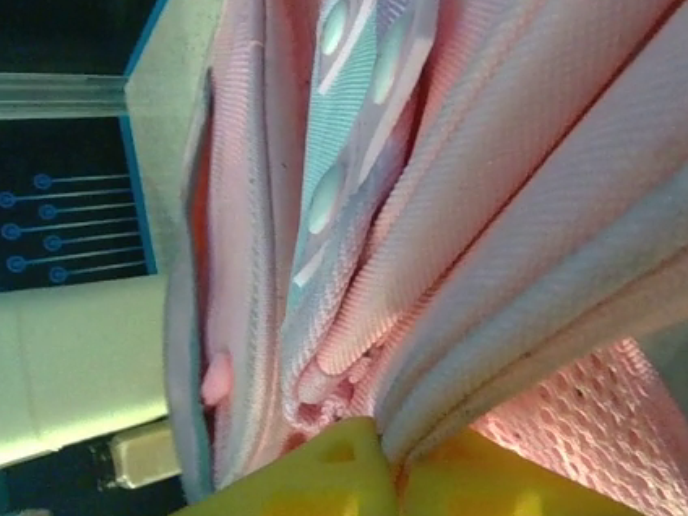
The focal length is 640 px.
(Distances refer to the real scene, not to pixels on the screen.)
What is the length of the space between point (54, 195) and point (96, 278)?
0.349 feet

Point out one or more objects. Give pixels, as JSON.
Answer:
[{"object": "blister pack", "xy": [357, 39]}]

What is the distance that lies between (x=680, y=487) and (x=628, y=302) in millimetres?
58

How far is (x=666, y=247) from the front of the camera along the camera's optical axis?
0.057 meters

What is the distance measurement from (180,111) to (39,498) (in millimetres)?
427

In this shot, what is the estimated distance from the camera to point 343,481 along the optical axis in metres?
0.074

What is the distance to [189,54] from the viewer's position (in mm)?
554

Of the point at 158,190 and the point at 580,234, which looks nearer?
the point at 580,234

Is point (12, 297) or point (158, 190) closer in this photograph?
point (12, 297)

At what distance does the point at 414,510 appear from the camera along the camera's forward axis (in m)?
0.067

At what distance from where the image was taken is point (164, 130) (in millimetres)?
637

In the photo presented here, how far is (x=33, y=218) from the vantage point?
0.735 metres

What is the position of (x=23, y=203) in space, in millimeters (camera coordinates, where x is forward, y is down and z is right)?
(732, -62, -357)

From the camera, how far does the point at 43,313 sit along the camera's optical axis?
0.518 m

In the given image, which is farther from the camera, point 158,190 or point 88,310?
point 158,190

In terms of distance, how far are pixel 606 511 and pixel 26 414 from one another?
20.15 inches

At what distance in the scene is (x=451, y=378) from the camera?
0.073 m

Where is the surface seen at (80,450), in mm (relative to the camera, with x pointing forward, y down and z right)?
(714, 206, -282)
